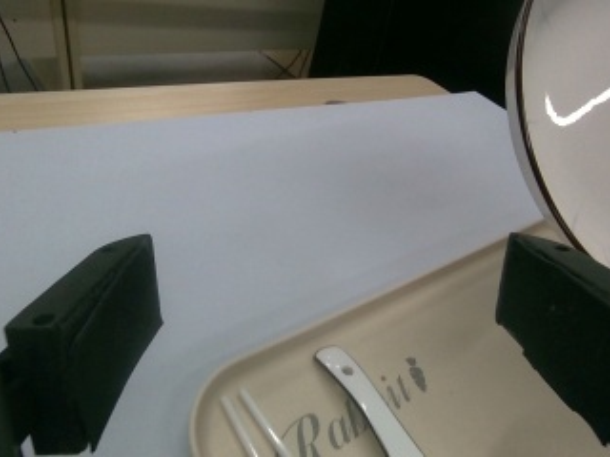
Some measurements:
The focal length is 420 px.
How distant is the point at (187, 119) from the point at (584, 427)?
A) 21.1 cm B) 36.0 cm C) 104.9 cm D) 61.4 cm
B)
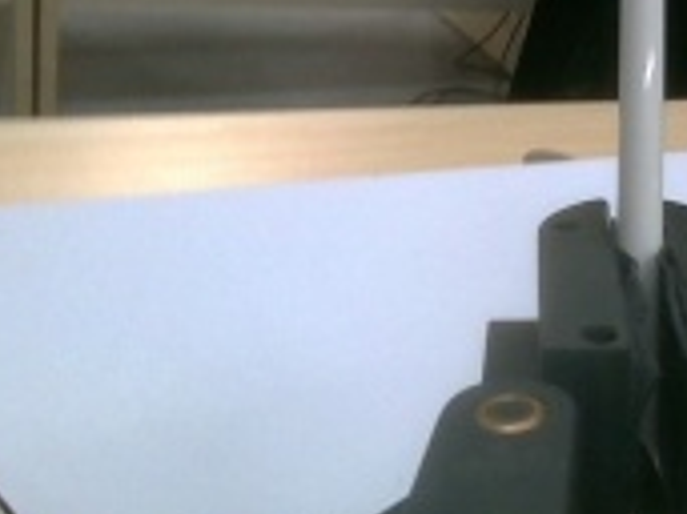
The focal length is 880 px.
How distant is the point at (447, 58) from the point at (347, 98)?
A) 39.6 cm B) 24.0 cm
A)
